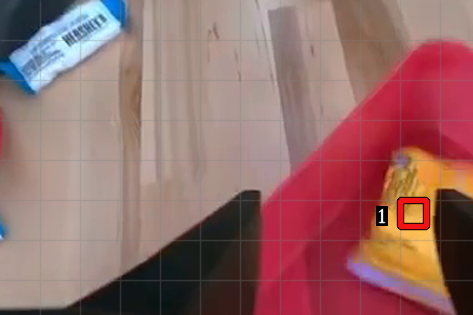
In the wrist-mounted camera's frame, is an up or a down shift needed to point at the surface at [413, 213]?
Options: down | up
down
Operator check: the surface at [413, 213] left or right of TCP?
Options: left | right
right
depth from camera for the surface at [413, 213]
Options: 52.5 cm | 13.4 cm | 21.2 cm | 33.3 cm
21.2 cm
